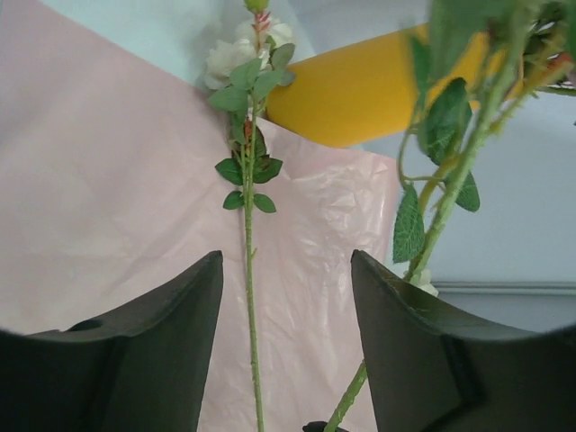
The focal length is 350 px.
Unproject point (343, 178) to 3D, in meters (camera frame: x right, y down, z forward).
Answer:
(0.067, -0.045, 0.450)

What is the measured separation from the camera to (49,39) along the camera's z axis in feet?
0.806

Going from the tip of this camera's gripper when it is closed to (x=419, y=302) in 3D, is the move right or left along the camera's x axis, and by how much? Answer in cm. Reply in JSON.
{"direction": "right", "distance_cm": 3.5}

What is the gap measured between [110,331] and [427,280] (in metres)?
0.974

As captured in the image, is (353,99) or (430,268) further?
(430,268)

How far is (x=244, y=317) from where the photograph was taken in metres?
0.374

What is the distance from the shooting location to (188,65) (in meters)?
0.349

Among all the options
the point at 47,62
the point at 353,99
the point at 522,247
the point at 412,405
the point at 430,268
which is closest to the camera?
the point at 412,405

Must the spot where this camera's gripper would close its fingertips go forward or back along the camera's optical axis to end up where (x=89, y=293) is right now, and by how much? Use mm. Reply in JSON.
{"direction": "forward", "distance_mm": 100}

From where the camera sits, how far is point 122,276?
0.271 meters

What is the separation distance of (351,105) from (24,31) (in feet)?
0.940

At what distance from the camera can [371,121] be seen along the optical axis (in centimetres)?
38.9

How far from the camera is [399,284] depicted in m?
0.103

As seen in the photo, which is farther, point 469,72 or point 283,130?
point 283,130

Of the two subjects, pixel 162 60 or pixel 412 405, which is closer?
pixel 412 405

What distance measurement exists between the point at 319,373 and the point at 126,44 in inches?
17.45

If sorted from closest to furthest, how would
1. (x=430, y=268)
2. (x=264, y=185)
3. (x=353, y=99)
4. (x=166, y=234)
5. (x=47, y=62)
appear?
(x=47, y=62) < (x=166, y=234) < (x=353, y=99) < (x=264, y=185) < (x=430, y=268)

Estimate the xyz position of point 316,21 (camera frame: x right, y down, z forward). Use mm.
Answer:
(40, -304, 550)

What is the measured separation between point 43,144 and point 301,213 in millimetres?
300

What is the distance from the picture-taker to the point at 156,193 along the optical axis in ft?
0.995

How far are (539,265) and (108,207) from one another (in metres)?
0.947

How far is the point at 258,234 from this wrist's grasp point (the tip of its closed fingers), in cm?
25.9

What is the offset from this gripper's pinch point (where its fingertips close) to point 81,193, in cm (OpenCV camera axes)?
(-15.1, -3.3, 10.3)

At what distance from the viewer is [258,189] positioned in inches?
16.20

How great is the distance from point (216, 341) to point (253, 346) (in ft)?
0.180

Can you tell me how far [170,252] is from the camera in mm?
308

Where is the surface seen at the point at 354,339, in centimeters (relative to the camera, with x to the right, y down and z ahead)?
(10.1, 20.1, 55.3)
